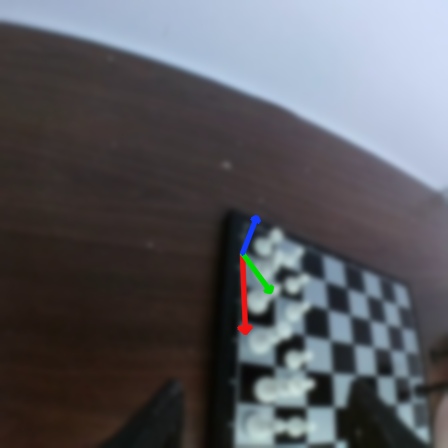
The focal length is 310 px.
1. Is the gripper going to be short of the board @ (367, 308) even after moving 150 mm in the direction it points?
yes
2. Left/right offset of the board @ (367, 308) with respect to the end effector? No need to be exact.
right 113 mm
